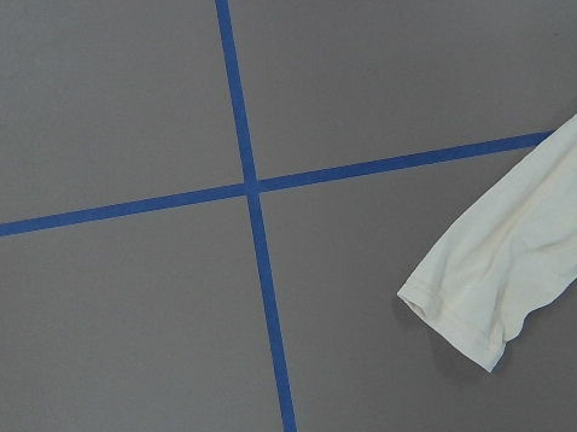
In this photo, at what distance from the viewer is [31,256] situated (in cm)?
46.0

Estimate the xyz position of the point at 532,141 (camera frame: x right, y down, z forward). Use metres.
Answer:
(0.192, -0.058, 0.432)

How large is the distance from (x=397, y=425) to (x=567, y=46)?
0.33m

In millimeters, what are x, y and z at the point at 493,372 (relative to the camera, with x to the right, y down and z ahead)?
(158, 121, 433)

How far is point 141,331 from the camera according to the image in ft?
1.49

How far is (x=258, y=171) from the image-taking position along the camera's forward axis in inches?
17.58

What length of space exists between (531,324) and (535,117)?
6.34 inches

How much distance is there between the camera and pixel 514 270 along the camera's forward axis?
0.42 metres

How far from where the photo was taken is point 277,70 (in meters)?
0.45

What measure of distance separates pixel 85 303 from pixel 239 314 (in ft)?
0.41

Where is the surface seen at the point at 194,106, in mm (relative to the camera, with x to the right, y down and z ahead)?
(-75, -88, 451)

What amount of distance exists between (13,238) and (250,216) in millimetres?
192

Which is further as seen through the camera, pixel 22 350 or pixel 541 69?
pixel 22 350

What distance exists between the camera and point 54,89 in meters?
0.46

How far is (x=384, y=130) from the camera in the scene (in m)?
0.44

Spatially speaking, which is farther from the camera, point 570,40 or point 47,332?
point 47,332

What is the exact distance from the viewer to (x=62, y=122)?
0.46 m

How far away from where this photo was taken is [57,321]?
1.505ft

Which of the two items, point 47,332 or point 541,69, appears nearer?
point 541,69

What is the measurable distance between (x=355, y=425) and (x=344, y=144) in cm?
21.9

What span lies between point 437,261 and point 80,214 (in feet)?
0.93
